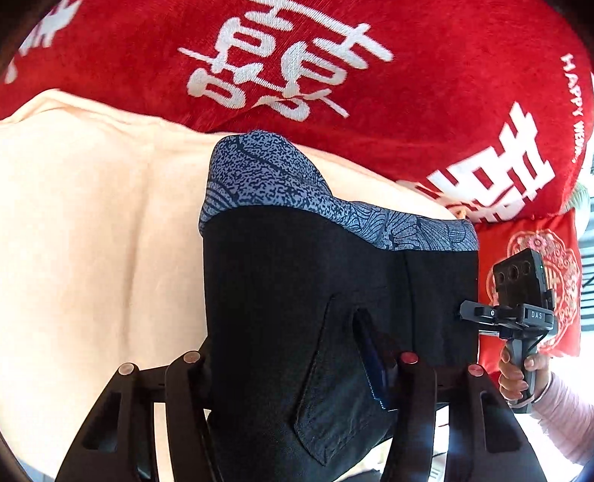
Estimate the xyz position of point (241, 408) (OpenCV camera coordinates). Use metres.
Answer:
(-0.020, 0.060, 0.067)

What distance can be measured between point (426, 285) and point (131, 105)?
0.352m

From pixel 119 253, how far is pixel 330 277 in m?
0.193

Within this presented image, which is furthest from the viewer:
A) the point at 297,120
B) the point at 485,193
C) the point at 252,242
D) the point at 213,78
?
the point at 485,193

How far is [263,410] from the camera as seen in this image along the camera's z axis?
0.068 metres

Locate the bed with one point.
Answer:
[91,221]

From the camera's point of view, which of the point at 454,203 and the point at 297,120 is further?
the point at 454,203

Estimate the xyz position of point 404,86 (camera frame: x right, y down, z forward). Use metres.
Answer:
(0.103, -0.153, 0.174)

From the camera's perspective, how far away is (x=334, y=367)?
96 millimetres

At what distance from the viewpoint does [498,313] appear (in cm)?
15.9

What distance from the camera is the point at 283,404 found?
72 mm

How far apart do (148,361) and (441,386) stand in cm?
22.3

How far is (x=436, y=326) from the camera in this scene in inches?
6.72

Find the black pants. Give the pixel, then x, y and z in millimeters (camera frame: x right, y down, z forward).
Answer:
(307, 296), at (4, 22, 92)

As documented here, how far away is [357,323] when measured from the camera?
0.346 feet

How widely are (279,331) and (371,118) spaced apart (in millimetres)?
230

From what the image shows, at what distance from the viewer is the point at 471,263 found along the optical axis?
195mm

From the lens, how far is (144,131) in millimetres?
197
